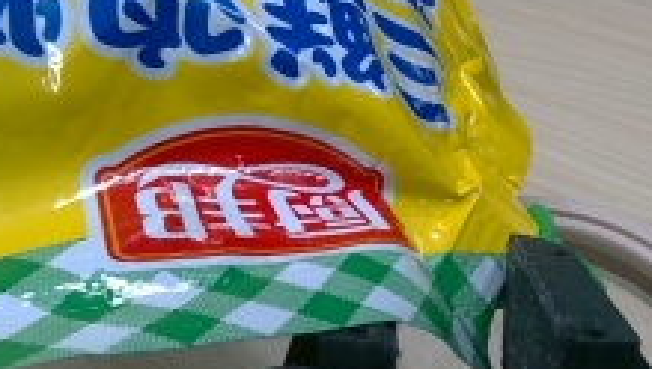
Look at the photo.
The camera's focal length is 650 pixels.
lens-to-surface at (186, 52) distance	3.3 in
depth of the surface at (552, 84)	14.6 in
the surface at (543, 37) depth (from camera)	16.5 in
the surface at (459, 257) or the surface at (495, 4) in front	the surface at (459, 257)
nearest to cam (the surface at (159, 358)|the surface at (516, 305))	the surface at (516, 305)
